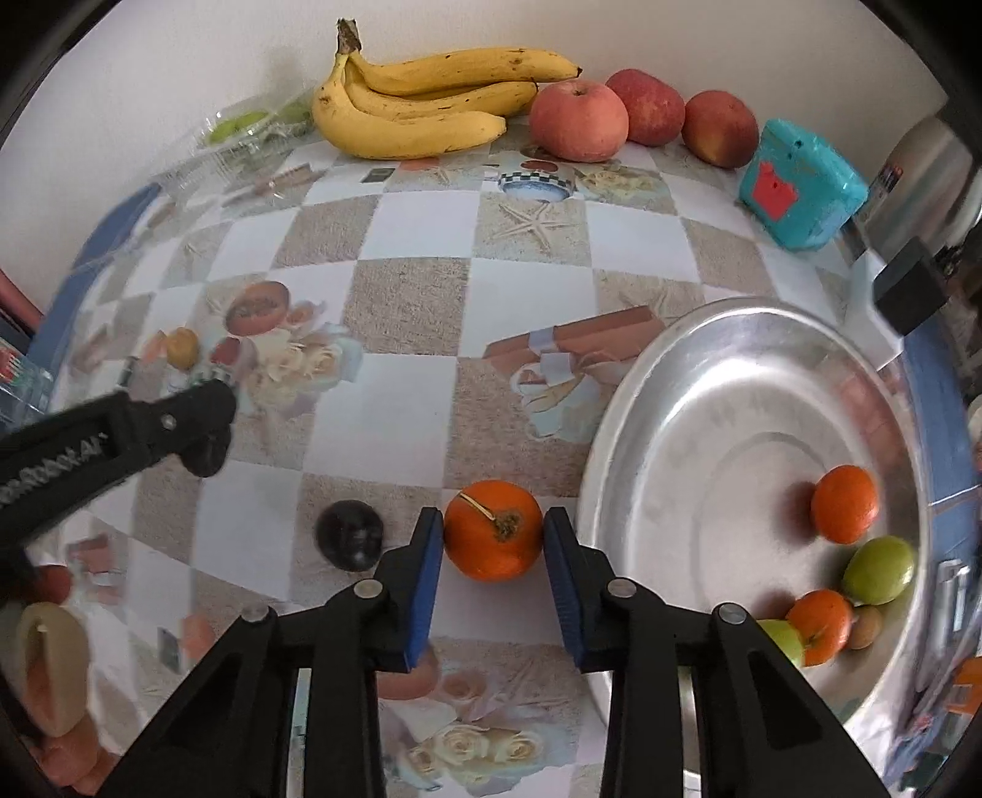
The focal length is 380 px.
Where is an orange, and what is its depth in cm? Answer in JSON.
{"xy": [492, 522], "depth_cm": 11.8}
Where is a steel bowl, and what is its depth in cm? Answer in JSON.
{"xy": [714, 441], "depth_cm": 15.5}
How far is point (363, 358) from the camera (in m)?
0.18
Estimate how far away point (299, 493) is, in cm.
15.6
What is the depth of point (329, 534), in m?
0.13
